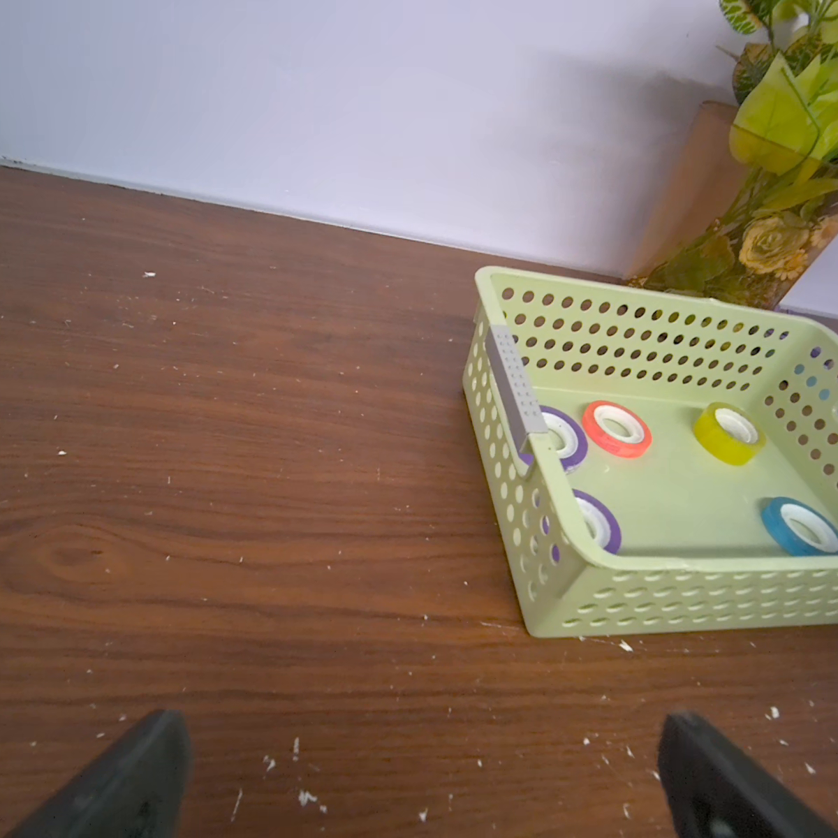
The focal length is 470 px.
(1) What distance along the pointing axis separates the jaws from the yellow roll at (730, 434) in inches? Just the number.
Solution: 10.5
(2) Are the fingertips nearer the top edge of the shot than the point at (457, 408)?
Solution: no
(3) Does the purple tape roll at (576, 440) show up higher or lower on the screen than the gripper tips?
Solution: higher
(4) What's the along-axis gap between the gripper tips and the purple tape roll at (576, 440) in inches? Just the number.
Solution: 9.3
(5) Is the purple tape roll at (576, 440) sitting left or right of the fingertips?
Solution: right
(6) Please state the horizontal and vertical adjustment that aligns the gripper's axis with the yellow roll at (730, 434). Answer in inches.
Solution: right 9.3, then down 2.7
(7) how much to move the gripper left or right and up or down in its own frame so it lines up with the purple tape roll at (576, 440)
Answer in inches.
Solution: right 4.2, then down 2.3
